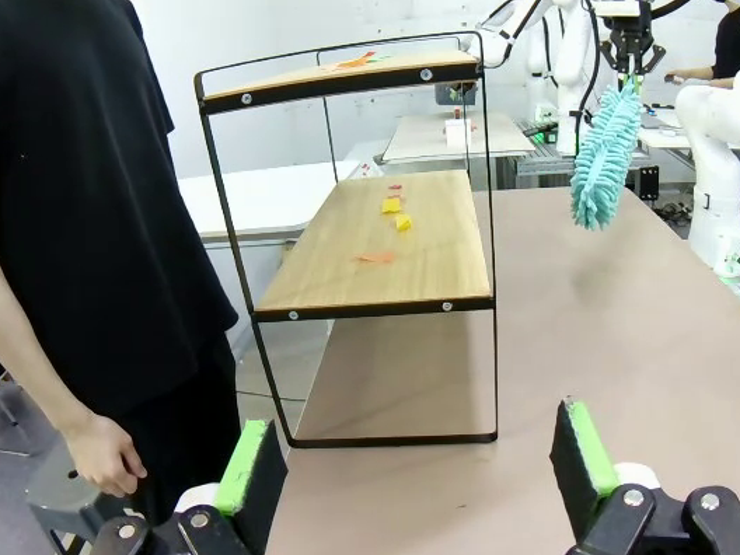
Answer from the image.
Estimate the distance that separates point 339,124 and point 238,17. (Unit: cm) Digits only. 110.5
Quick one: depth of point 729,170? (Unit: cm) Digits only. 82.8
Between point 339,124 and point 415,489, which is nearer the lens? point 415,489
